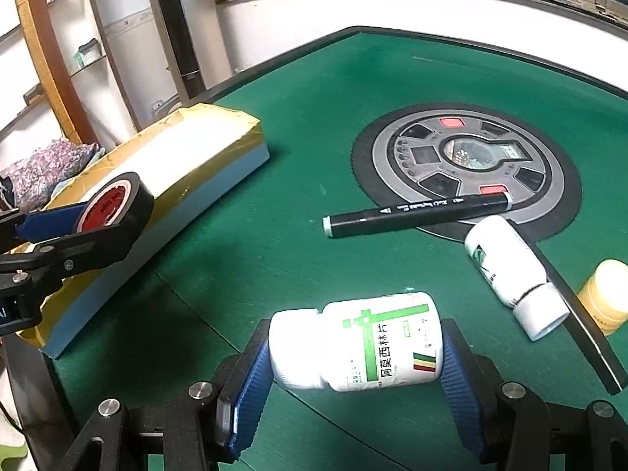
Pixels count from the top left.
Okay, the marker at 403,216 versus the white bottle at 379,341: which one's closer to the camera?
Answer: It's the white bottle.
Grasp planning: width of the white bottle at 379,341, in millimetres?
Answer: About 26 mm across.
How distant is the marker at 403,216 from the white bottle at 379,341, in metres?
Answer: Just about 0.150 m.
